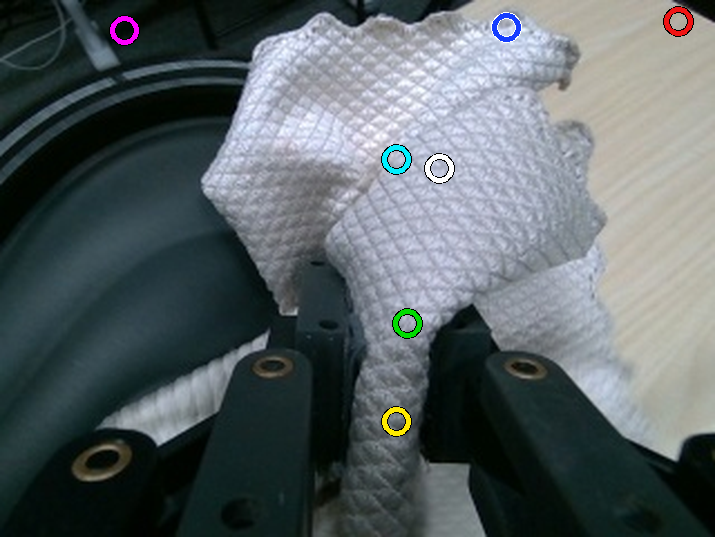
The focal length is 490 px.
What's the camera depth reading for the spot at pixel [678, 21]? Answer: approx. 43.6 centimetres
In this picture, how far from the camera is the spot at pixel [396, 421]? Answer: approx. 8.2 centimetres
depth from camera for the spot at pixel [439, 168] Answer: approx. 9.0 centimetres
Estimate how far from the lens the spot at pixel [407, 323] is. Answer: approx. 8.3 centimetres
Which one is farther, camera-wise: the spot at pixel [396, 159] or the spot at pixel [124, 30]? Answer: the spot at pixel [124, 30]
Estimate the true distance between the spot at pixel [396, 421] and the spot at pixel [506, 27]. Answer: approx. 8.6 centimetres
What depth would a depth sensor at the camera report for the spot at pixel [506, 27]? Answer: approx. 10.8 centimetres
